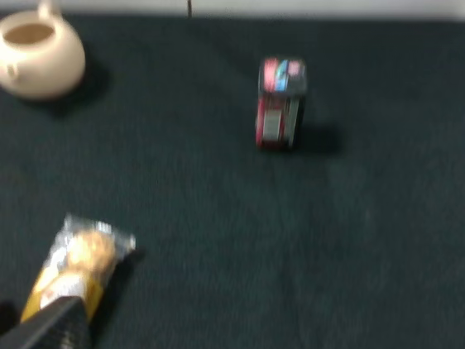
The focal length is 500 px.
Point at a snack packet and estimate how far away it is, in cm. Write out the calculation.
Position in the image: (87, 250)
Endpoints: (44, 263), (104, 290)
Size in pixels = √((104 − 44)² + (290 − 263)²) = 66 px
Physical size ≈ 4.9 cm
Depth = focal length × physical size ÷ size in pixels = 500 × 4.9 ÷ 66 = 37.1 cm
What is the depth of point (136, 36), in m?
0.57
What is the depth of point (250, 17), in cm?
60.7
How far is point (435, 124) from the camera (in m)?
0.53
